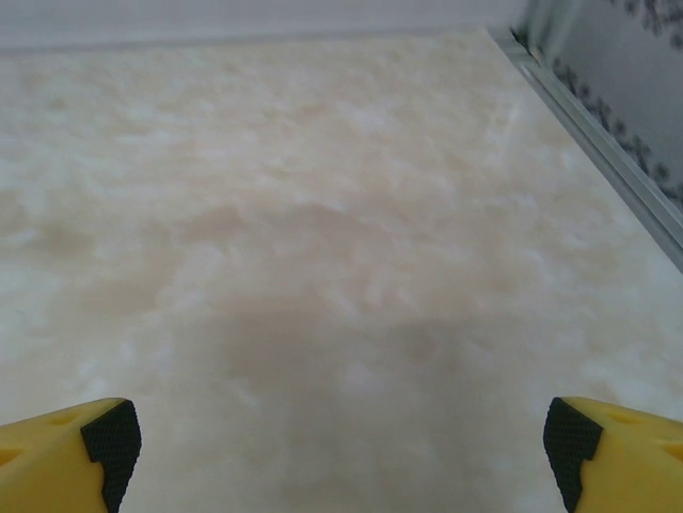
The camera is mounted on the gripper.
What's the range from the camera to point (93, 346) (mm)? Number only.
193
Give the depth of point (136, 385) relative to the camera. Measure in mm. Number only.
183
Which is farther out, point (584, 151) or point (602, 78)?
point (602, 78)
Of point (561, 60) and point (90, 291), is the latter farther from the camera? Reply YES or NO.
NO
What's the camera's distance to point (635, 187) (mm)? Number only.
307
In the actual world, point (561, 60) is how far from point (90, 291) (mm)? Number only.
472
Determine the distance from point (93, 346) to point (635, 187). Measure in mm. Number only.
364
